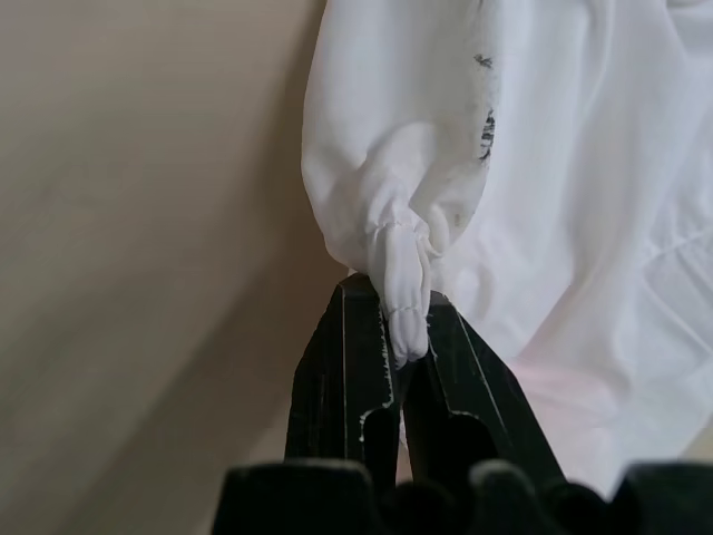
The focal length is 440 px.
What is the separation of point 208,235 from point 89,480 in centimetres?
7.3

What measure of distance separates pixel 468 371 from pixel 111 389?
95 mm

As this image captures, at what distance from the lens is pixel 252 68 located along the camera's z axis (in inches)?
4.31

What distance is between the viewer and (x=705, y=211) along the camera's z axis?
0.184 meters

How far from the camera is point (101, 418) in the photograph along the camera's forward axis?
114mm

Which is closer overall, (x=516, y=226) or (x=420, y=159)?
(x=420, y=159)

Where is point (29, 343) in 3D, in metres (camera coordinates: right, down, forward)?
(-0.075, 0.018, 0.102)

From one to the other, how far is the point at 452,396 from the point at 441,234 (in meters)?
0.035

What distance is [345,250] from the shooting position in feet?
0.289

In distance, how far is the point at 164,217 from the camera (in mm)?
110

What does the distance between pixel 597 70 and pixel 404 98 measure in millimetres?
87

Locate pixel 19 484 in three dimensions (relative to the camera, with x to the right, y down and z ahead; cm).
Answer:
(-8.2, 5.4, 10.8)

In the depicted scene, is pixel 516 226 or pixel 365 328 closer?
pixel 365 328

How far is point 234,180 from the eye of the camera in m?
0.115

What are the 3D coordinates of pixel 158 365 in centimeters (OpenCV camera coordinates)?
(-5.1, 2.7, 11.8)

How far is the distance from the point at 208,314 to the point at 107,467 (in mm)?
49

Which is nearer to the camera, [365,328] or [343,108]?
[365,328]

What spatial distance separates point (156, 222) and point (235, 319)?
3.4 centimetres

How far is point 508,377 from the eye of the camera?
6.6 centimetres

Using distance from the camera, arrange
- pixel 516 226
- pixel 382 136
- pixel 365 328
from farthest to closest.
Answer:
pixel 516 226
pixel 382 136
pixel 365 328

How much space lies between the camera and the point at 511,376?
6.7 cm

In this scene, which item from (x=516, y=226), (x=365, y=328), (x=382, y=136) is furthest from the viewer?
(x=516, y=226)

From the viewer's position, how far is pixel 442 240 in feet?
0.283
